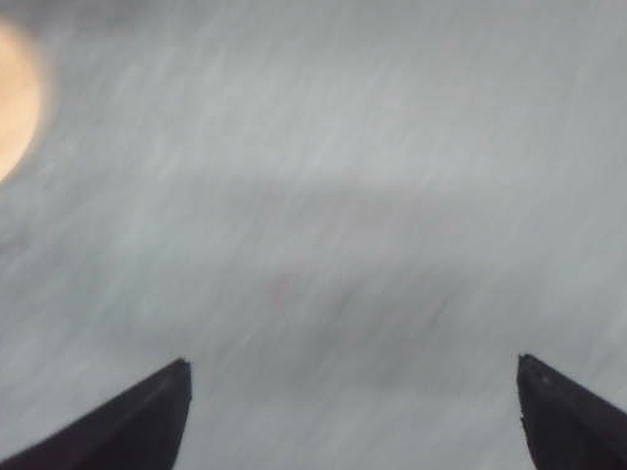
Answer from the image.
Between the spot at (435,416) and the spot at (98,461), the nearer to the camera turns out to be the spot at (98,461).
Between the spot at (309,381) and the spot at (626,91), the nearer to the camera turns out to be the spot at (309,381).
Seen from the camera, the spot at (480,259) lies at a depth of 31.5 cm.
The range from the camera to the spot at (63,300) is 31.6 cm.
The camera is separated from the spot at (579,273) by 31.0 cm.
